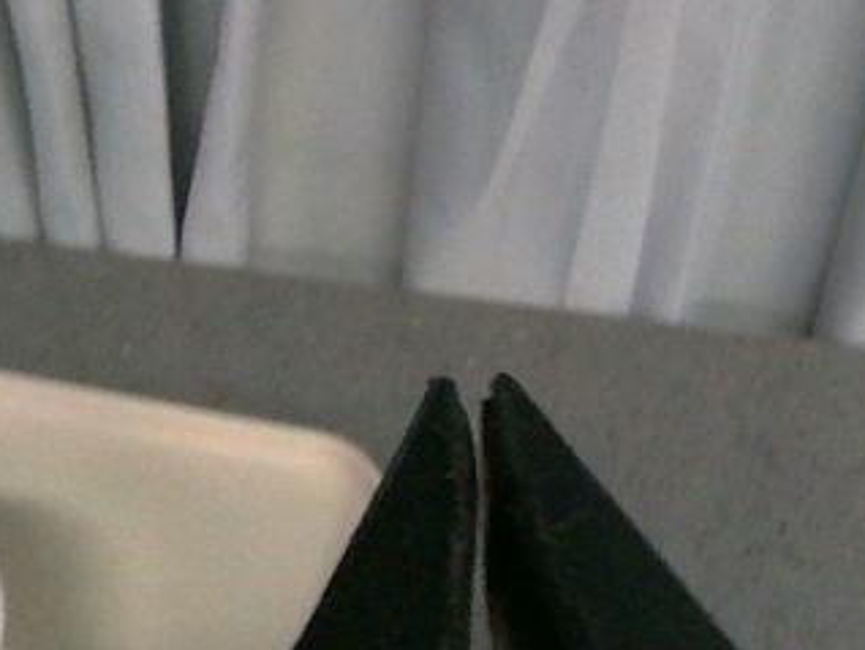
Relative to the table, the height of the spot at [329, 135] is 8 cm.
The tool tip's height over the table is 26 cm.
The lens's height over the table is 34 cm.
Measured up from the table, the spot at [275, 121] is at 9 cm.
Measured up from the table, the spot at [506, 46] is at 15 cm.
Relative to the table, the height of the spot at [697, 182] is 9 cm.
